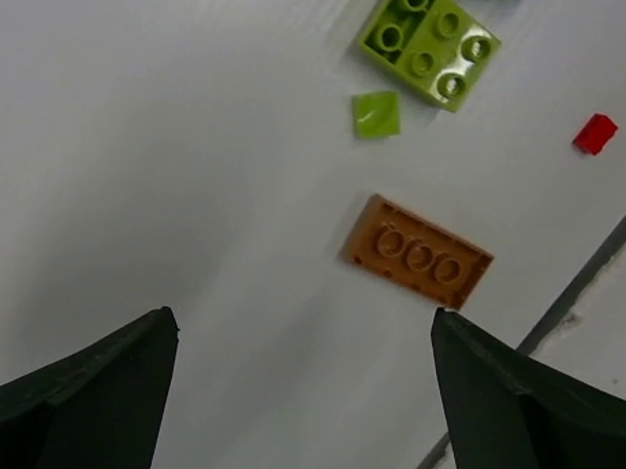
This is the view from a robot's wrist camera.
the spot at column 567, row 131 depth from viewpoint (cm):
24.1
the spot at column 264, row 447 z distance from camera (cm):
27.3
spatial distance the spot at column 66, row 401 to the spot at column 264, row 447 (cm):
20.6
